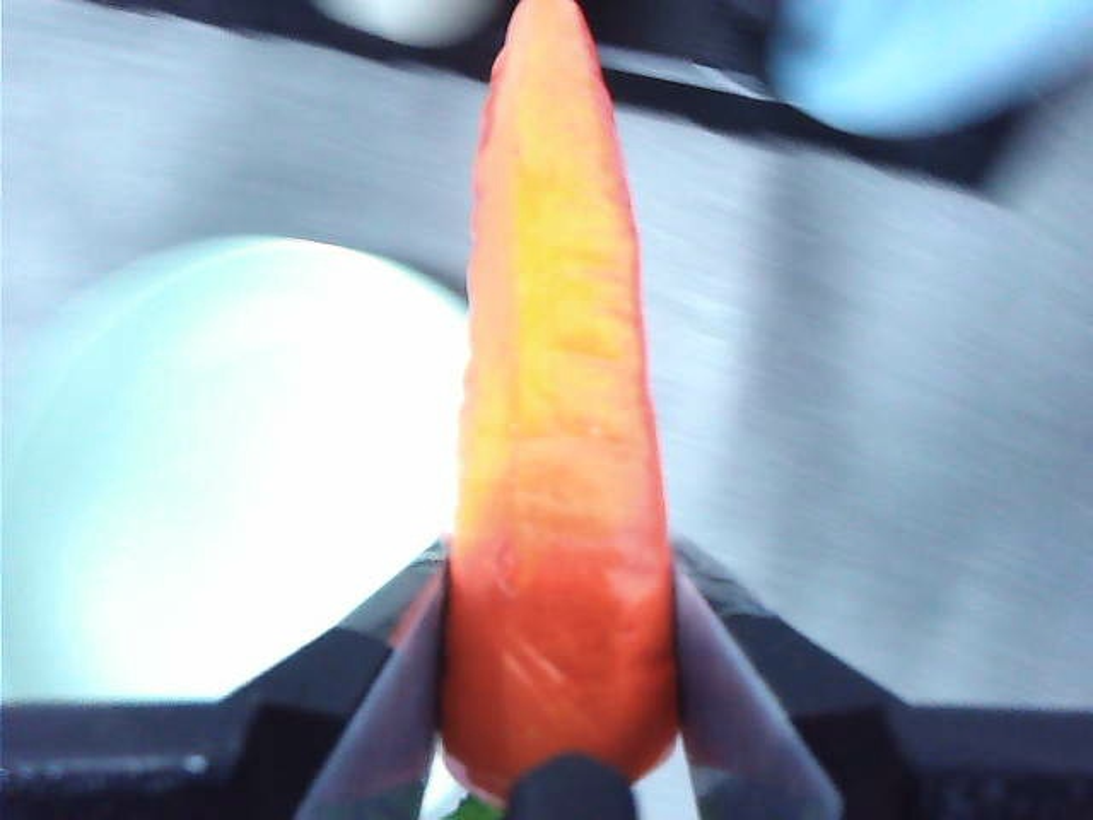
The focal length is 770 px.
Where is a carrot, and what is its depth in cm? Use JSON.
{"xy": [559, 653], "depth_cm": 9.5}
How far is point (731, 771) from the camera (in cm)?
8.9
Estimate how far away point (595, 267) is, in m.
0.121
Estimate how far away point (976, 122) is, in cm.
24.3
